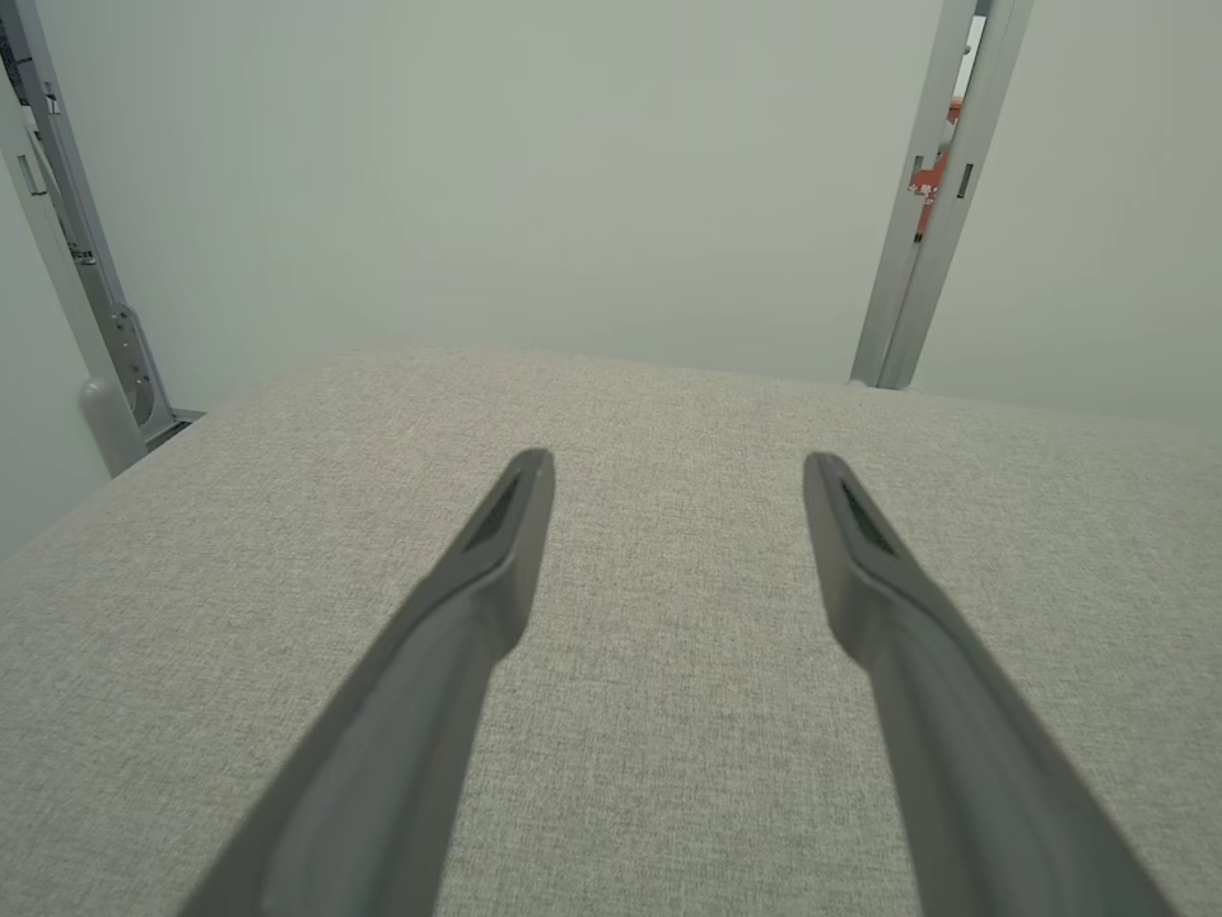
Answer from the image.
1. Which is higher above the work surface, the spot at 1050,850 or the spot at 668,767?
The spot at 1050,850
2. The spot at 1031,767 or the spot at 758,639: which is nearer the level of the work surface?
The spot at 758,639
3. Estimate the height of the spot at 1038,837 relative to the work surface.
About 5.8 inches
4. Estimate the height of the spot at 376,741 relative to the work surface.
About 5.7 inches
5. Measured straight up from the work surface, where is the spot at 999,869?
About 5.8 inches
